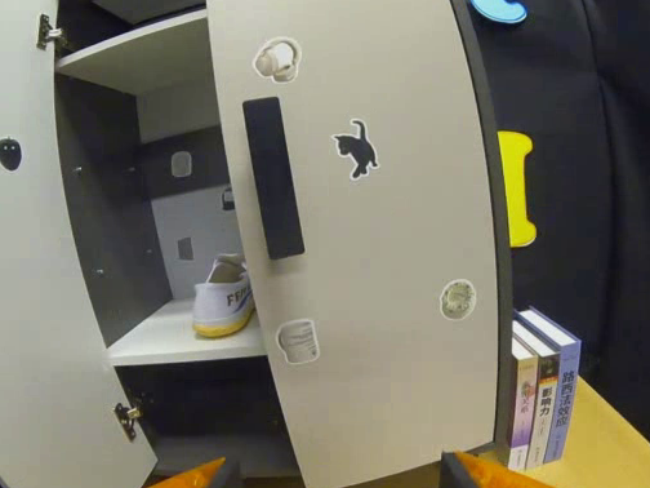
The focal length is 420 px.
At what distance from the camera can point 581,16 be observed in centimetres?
80.3

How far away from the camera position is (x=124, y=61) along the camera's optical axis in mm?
493

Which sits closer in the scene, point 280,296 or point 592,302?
point 280,296

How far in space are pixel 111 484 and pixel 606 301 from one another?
116.8 cm

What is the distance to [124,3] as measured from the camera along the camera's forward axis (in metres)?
0.531

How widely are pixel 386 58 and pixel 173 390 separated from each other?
0.666 m

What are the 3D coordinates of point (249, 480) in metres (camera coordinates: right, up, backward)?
(-0.135, -0.464, -0.600)

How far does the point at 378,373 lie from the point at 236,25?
43.1 centimetres

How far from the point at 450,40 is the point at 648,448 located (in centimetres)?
76.0

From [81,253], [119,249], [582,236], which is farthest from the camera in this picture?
[582,236]

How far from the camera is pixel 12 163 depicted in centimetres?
34.2

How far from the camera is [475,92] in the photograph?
377mm

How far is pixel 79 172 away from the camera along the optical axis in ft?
1.621

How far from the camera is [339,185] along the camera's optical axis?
38.0 cm

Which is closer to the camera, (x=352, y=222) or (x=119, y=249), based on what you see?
(x=352, y=222)

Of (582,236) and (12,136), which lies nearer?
(12,136)

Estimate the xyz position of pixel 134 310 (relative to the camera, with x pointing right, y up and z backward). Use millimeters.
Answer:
(-298, -112, -589)

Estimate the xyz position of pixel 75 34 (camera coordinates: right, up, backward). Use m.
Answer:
(-0.372, 0.369, -0.455)

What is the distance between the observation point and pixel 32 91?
14.67 inches

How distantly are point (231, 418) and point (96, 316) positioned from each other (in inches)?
11.72

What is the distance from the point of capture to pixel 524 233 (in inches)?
33.74

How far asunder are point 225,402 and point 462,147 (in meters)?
0.599

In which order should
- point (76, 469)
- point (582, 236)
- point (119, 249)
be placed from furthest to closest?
point (582, 236) → point (119, 249) → point (76, 469)
